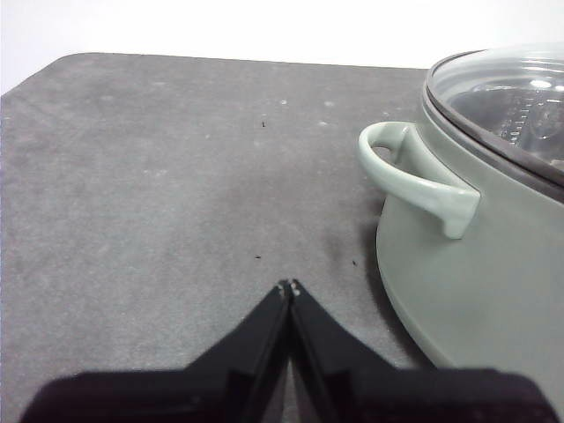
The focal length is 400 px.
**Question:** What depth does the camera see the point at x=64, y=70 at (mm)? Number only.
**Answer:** 625

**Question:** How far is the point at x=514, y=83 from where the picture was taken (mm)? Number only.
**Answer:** 279

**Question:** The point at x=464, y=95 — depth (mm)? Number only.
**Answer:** 263

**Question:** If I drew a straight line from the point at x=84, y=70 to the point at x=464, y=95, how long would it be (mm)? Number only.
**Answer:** 592

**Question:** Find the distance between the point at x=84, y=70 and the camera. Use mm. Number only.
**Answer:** 633

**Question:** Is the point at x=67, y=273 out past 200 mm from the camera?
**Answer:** Yes.

